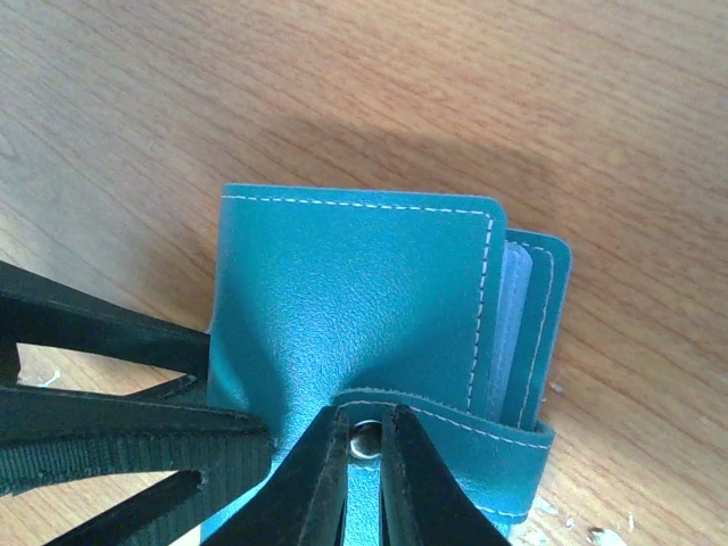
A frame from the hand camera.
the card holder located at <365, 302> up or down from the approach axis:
Up.
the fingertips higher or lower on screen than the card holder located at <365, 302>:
Lower.
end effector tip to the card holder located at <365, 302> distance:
2.6 centimeters.
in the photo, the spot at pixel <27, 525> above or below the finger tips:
Below.
